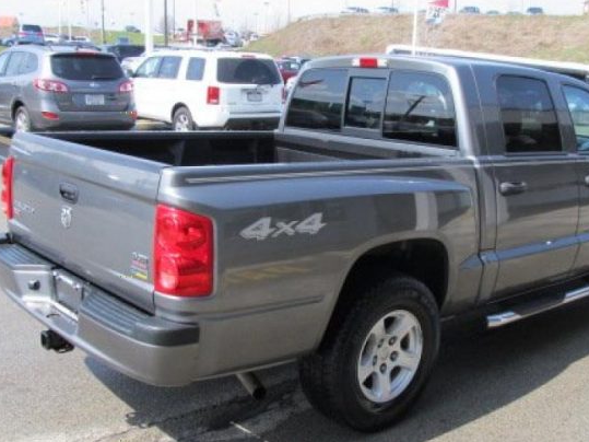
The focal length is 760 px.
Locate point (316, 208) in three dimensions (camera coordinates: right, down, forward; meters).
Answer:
(0.10, -0.06, 3.32)

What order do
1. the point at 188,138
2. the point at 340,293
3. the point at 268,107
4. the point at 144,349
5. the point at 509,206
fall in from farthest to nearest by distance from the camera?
the point at 268,107 → the point at 188,138 → the point at 509,206 → the point at 340,293 → the point at 144,349

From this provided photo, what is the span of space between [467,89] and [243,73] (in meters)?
11.5

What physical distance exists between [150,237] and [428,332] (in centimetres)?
160

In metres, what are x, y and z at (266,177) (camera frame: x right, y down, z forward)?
(-0.12, -0.18, 3.23)

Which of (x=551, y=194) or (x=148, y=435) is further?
(x=551, y=194)

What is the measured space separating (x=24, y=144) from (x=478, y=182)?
246 cm

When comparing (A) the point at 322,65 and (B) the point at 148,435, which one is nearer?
(B) the point at 148,435

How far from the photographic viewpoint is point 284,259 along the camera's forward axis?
10.6 ft

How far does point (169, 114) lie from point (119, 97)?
271 cm

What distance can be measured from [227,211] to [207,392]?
163 cm

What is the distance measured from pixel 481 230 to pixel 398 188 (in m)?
0.73

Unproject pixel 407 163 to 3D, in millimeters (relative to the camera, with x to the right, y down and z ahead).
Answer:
(576, -294, 3852)

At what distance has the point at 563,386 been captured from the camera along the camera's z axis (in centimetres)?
451

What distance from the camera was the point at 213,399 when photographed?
4.22m

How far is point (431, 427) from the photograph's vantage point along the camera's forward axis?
3.95 m

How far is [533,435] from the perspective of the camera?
3.86 meters

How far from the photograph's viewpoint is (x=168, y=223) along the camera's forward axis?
3030 mm

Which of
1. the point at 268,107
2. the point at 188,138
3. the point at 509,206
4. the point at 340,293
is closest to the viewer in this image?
the point at 340,293

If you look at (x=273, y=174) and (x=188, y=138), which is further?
(x=188, y=138)

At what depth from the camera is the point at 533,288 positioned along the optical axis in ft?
15.6

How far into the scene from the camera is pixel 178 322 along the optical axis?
3068mm

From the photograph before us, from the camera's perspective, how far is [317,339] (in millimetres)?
3465
